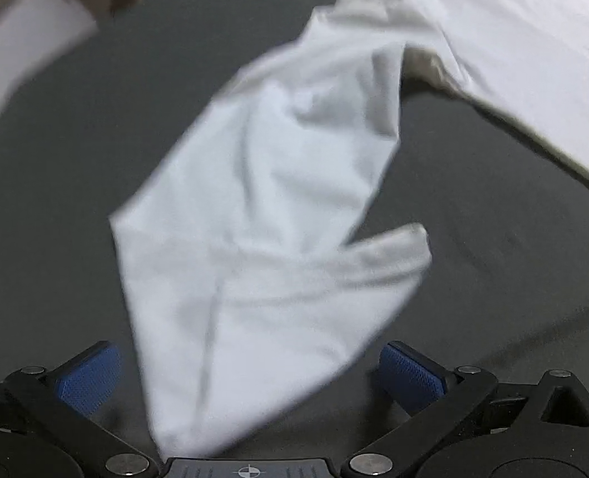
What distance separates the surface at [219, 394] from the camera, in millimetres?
163 mm
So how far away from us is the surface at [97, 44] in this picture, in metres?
0.499 m
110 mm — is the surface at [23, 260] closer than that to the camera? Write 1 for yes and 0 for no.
0
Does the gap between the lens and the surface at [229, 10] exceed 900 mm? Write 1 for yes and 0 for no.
0
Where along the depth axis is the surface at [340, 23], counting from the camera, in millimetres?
300 mm
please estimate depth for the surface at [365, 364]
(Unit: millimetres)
165 mm
